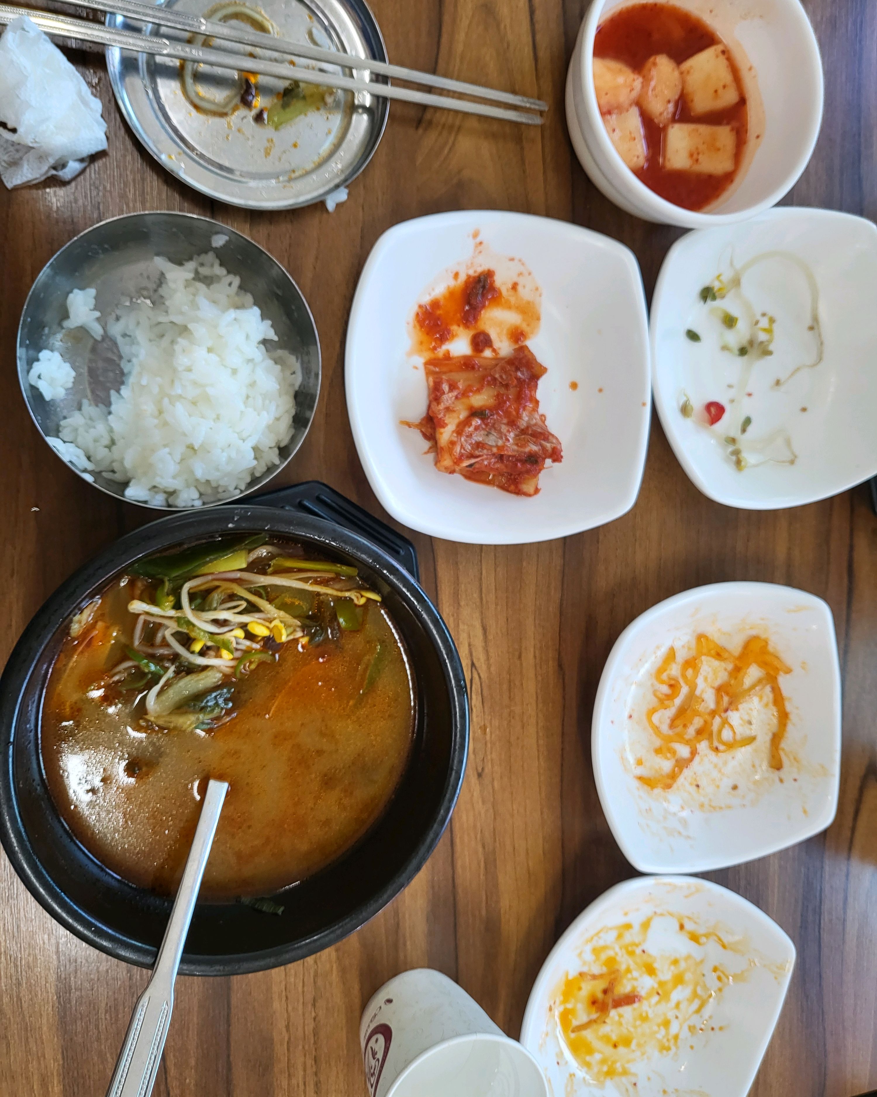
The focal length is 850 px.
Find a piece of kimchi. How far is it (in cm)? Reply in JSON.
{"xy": [489, 420], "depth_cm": 31.6}
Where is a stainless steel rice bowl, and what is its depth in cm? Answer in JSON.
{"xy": [136, 279], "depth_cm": 28.4}
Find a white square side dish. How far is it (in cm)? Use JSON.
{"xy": [566, 392], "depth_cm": 33.6}
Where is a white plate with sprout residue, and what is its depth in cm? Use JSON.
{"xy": [743, 754], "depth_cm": 35.5}
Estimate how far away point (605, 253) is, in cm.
31.5
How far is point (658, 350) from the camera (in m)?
0.323
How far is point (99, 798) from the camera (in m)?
0.279
